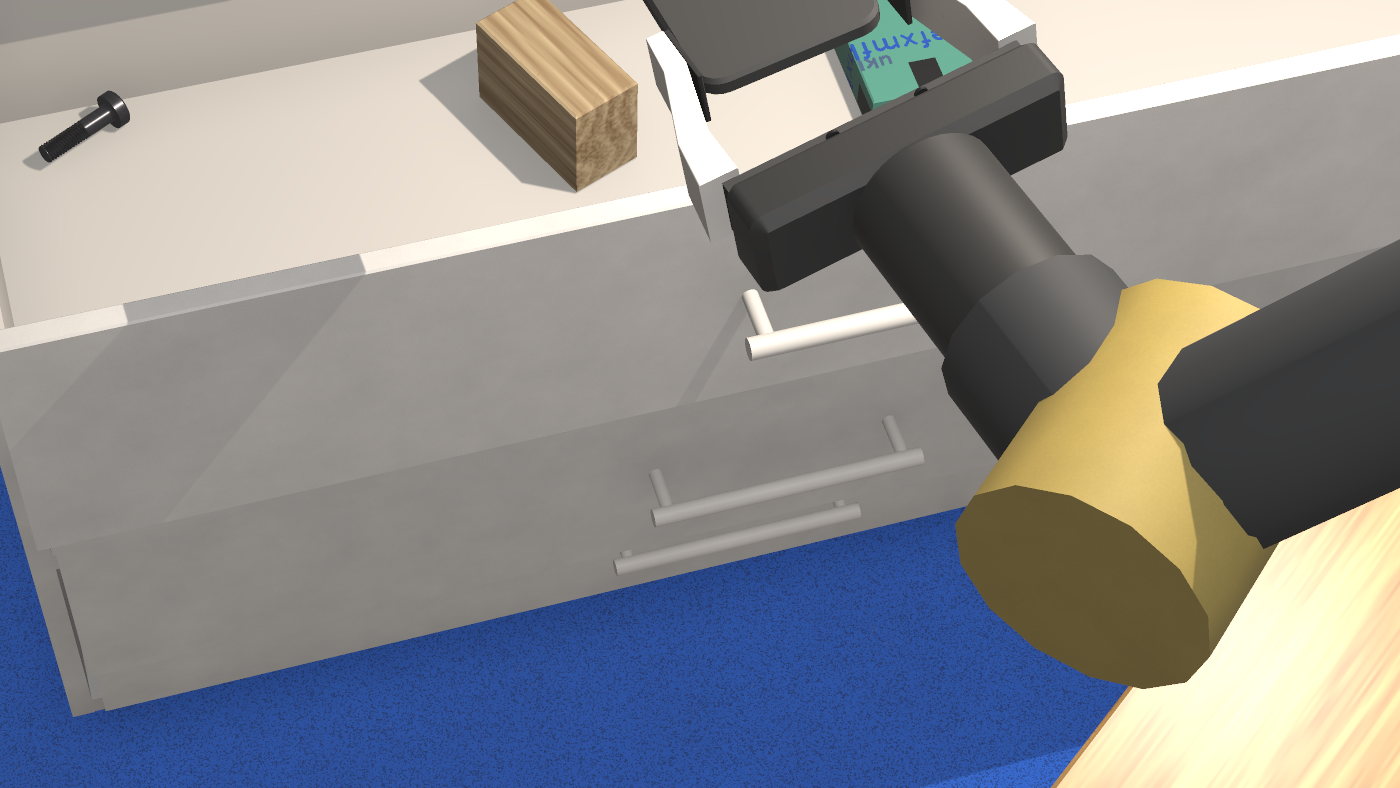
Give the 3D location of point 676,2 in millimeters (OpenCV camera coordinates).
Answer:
(-8, -139, 1031)

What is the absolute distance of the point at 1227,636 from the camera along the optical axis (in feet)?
3.410

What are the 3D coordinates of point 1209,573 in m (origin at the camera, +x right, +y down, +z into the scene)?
(0.147, 0.052, 0.835)

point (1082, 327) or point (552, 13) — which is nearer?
point (1082, 327)

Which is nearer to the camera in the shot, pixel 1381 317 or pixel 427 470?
pixel 1381 317

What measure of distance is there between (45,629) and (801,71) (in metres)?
0.699

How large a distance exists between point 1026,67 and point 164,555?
779 mm

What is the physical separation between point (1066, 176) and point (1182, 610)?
1.718 ft

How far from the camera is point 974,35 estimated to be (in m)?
1.002

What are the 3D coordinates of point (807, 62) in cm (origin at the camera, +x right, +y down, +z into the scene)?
(5.6, -17.4, 152.4)

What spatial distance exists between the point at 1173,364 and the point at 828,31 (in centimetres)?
21.6

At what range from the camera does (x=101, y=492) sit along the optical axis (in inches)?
51.54

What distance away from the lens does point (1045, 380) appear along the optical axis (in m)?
0.877

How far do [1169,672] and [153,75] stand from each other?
792mm

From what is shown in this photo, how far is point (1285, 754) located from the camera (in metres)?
1.011

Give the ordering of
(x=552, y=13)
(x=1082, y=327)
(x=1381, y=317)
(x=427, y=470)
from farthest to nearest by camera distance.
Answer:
(x=427, y=470) > (x=552, y=13) > (x=1082, y=327) > (x=1381, y=317)

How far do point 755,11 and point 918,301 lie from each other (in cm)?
14.9

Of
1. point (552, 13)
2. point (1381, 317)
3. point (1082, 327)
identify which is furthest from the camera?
point (552, 13)

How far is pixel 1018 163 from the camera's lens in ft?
3.224

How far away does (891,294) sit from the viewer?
4.489ft

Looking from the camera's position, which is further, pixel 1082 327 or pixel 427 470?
pixel 427 470

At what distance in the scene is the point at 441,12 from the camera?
4.969 ft

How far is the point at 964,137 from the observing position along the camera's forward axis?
0.951 m
